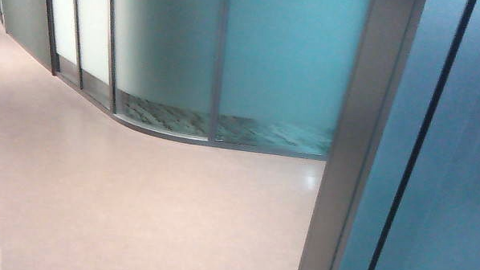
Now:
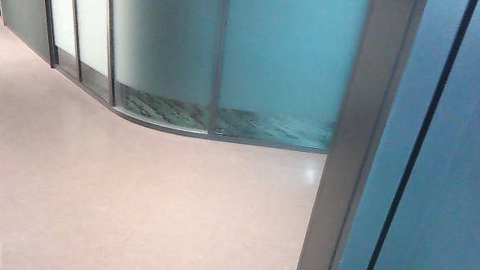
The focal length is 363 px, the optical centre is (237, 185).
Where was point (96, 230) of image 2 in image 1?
[97, 237]
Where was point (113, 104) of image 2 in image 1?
[114, 111]
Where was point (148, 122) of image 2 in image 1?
[149, 129]
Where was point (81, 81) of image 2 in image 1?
[82, 88]
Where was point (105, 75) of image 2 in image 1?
[106, 82]
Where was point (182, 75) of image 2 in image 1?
[182, 82]
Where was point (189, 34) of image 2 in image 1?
[189, 42]
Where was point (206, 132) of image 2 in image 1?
[207, 139]
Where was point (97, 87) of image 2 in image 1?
[98, 94]
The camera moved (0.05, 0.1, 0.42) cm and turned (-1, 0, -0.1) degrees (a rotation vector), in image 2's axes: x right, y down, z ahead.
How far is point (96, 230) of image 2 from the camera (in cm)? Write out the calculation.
Same point in image 1: (97, 237)
Lens distortion: small
Corrected for the turn = (97, 237) rotated by (1, 0, 0.1) degrees = (97, 230)
Disparity in x = 97 - 96 = 1 px, too small to triangulate
Depth ≈ 159.7 cm
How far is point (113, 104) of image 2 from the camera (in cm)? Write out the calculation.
Same point in image 1: (114, 111)
Lens distortion: small
Corrected for the turn = (114, 111) rotated by (1, 0, 0.1) degrees = (114, 104)
Disparity in x = 114 - 113 = 1 px, too small to triangulate
Depth ≈ 294.7 cm
